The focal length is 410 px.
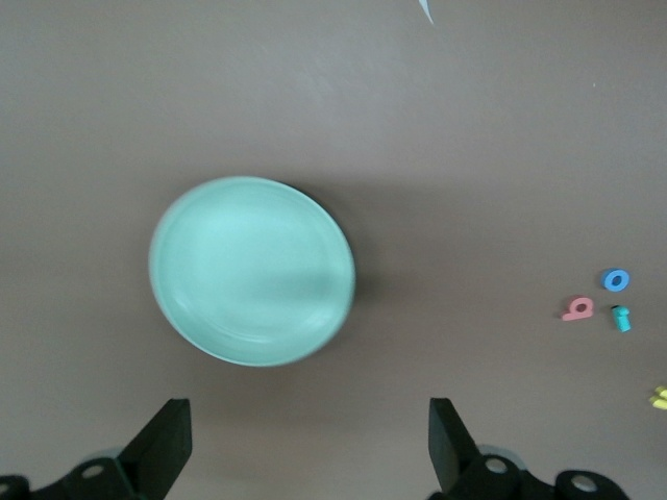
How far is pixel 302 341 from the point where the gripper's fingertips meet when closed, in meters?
0.264

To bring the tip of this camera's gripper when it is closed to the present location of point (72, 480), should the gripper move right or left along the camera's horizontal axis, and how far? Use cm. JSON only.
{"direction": "left", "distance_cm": 5.5}

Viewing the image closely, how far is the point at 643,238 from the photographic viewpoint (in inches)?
16.28

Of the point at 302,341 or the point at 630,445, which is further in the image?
the point at 630,445

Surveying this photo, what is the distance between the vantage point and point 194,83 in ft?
1.206

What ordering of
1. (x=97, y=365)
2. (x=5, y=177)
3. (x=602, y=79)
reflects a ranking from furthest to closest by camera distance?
(x=97, y=365)
(x=5, y=177)
(x=602, y=79)

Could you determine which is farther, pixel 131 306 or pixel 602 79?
pixel 131 306

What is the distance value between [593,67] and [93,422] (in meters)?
0.654

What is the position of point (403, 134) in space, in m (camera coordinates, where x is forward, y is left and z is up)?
(0.382, -0.064, 0.113)

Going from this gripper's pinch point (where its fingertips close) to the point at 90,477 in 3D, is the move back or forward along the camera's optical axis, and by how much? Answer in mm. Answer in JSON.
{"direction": "back", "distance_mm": 64}

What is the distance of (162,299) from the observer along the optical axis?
0.404 m

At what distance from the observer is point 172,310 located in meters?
0.411

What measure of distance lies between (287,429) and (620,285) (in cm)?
40.8

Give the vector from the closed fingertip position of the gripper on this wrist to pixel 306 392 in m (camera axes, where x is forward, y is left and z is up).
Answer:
(0.303, 0.024, -0.097)

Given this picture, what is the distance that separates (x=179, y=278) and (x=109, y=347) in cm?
12.7

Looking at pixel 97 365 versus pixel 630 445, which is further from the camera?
pixel 630 445

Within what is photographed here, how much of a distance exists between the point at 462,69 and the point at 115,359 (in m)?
0.473

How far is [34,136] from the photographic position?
1.250 feet

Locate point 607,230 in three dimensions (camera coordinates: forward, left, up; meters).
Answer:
(0.411, -0.278, 0.024)

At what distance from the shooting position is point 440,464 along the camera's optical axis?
0.427 feet

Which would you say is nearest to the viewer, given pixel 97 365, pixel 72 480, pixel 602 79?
pixel 72 480

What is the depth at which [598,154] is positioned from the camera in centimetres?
38.8

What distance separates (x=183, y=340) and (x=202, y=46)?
29.9 centimetres

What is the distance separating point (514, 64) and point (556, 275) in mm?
217

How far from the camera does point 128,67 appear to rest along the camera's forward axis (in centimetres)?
36.3

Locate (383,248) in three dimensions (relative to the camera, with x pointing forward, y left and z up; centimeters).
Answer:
(41.6, -4.8, 0.6)

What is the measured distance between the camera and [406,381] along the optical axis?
464 mm
